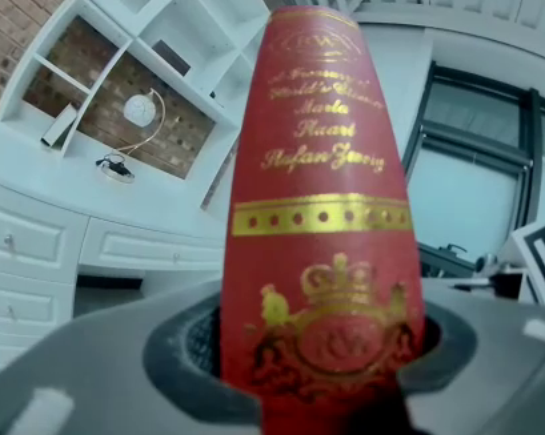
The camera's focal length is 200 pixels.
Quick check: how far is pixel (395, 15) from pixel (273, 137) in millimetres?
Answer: The direct distance between pixel (395, 15) and pixel (273, 137) works out to 1948 mm.
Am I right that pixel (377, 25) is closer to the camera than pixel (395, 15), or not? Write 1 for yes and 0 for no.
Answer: 0
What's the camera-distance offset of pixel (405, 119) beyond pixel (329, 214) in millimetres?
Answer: Relative to pixel (329, 214), pixel (405, 119) is further back by 827 mm.
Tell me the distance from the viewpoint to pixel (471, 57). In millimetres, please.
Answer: The distance from the camera to pixel (471, 57) is 746 mm.
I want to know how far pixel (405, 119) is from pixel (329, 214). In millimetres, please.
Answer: The direct distance between pixel (405, 119) and pixel (329, 214) works out to 1237 mm.
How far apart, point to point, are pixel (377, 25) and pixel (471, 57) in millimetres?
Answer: The segment joining pixel (377, 25) and pixel (471, 57) has a length of 853 mm.
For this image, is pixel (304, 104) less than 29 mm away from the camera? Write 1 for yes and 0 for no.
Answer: 0
